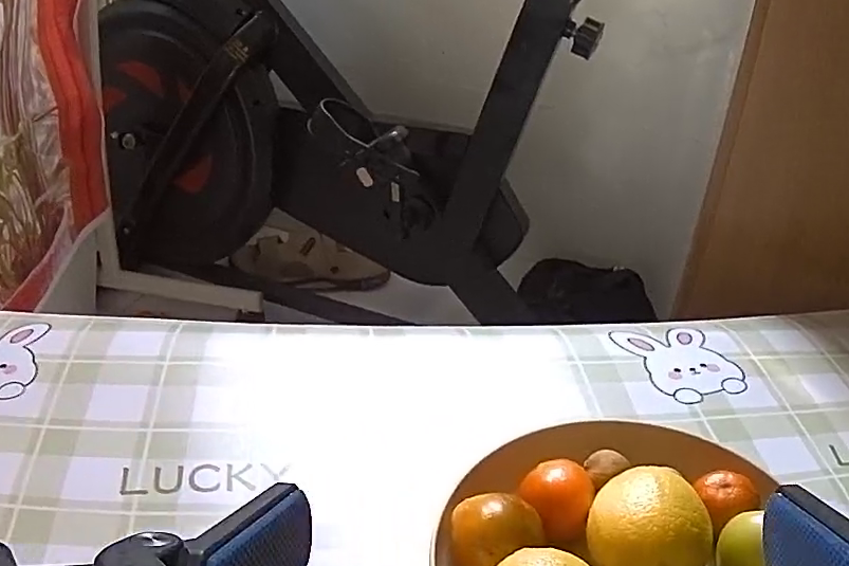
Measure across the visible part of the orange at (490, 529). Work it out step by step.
Real span ≈ 3.8 cm
Opposite edges: (453, 551), (530, 506)
Span in pixels = √((530 - 453)² + (551 - 506)²) = 89 px
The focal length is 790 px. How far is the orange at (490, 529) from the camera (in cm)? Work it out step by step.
Distance from the camera = focal length × real span / span in pixels = 790 × 3.8 / 89 = 33.7 cm
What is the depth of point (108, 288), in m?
1.180
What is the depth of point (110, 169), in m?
1.134
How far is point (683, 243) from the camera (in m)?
1.398
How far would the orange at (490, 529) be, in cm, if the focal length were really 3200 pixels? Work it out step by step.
Distance from the camera = focal length × real span / span in pixels = 3200 × 3.8 / 89 = 136.6 cm
